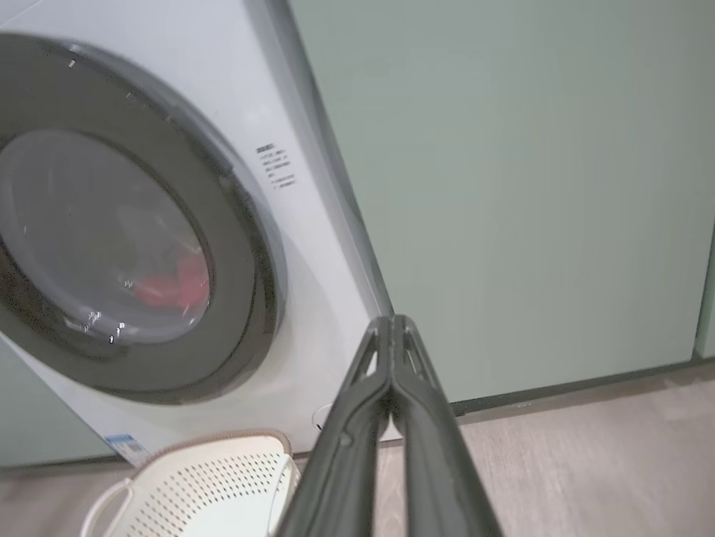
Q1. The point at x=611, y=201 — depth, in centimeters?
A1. 42.4

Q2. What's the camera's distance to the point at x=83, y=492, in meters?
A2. 0.863

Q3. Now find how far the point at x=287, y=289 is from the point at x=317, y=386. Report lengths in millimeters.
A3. 191

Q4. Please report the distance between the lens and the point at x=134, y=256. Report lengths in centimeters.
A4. 61.2

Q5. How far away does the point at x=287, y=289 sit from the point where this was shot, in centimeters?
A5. 51.2

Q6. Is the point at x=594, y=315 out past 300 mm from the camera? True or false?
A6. true

